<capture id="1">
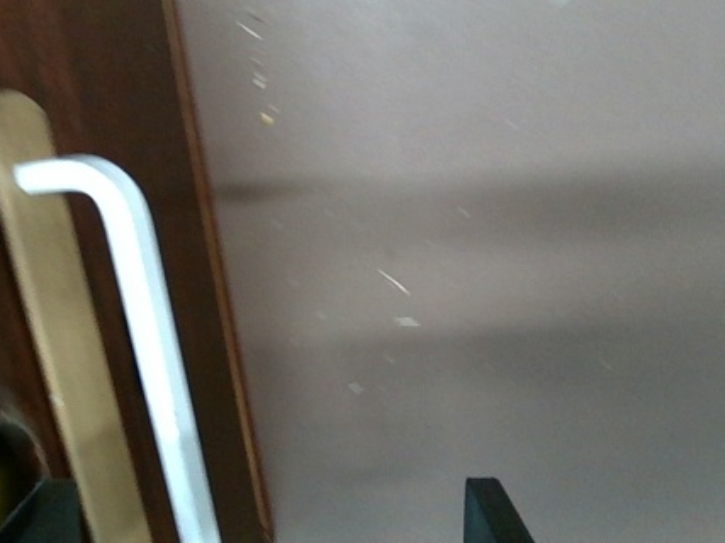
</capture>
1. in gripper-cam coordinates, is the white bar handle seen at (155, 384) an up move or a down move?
Shift up, then it points at the white bar handle seen at (155, 384).
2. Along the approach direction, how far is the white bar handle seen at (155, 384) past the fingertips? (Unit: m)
About 0.034 metres, forward only.
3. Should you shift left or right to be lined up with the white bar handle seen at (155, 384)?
Confirmed: left.
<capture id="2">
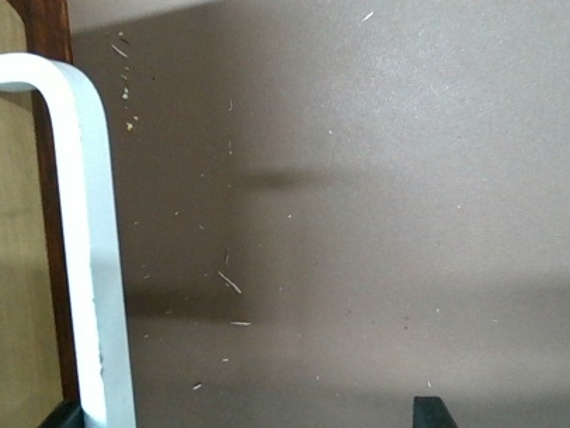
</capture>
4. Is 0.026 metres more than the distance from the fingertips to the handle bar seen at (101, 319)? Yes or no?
no
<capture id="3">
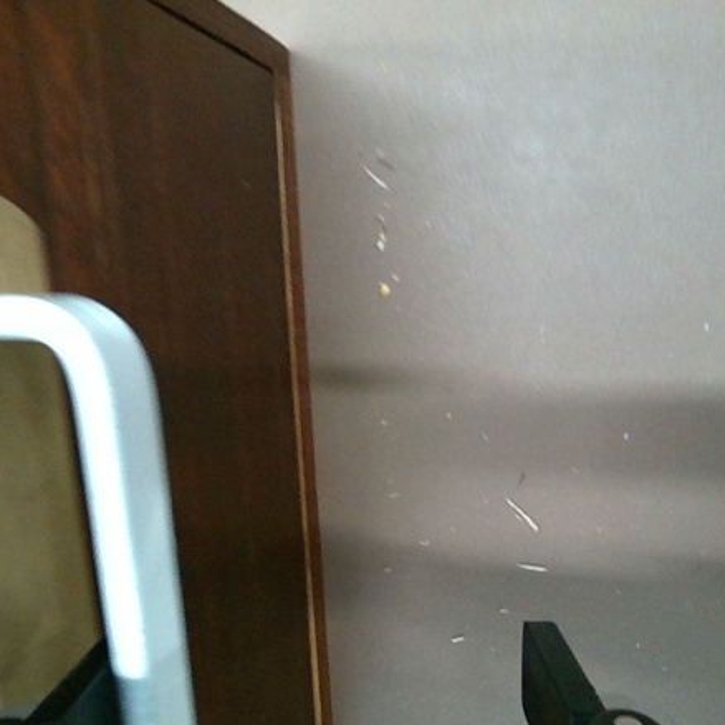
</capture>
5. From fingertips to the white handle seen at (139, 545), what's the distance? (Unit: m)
It measures 0.066 metres.
